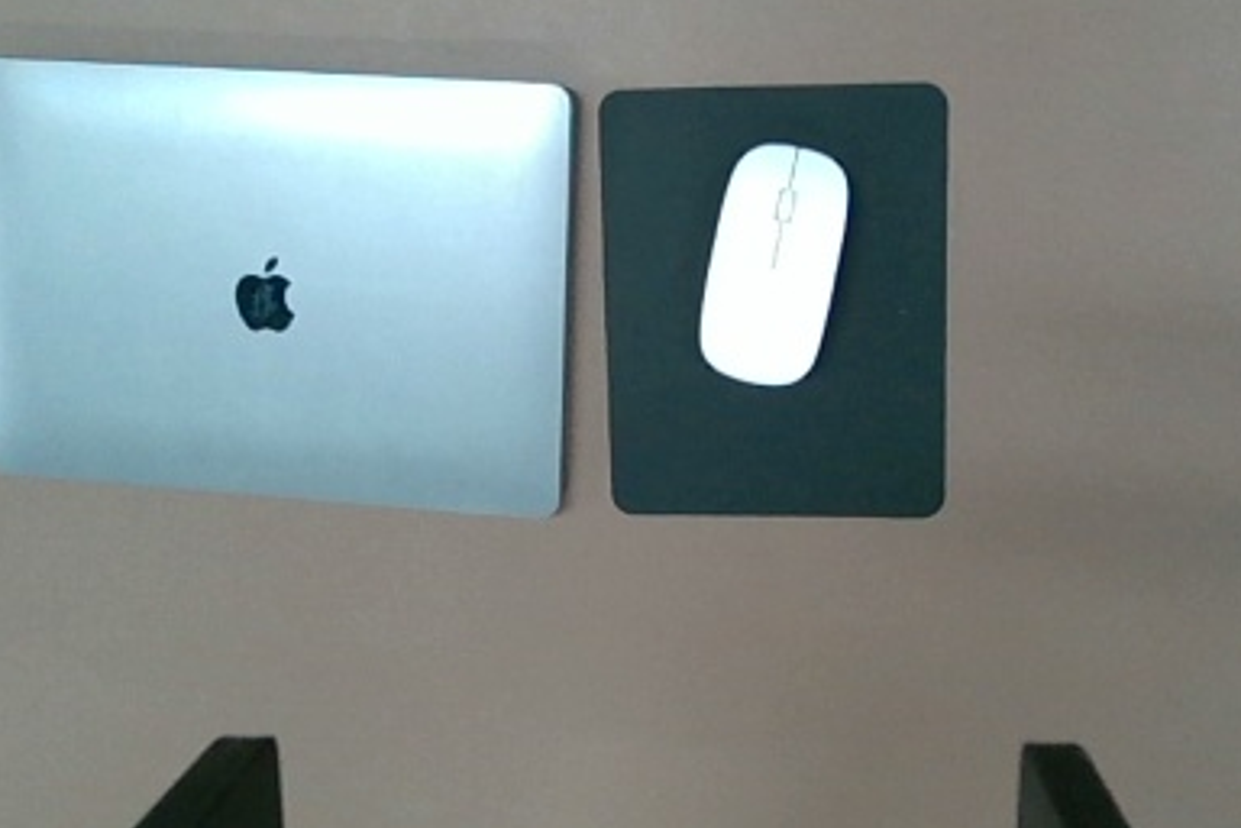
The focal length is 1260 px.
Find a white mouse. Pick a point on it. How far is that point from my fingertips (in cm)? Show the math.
Where the fingertips would meet: pixel (649, 808), depth ≈ 16.4 cm
White mouse: pixel (777, 240), depth ≈ 57.9 cm
Ahead = object depth - fingertip depth = 57.9 - 16.4 = 41.5 cm
Right of the fingertips ≈ 3.3 cm
Down from the fingertips ≈ -10.5 cm
Straight-line distance = sqrt(ahead^2 + right^2 + down^2) = sqrt(41.5^2 + 3.3^2 + (-10.5)^2) = 42.9 cm
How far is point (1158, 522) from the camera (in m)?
0.604
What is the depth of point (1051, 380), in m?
0.598
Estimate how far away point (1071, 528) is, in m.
0.608
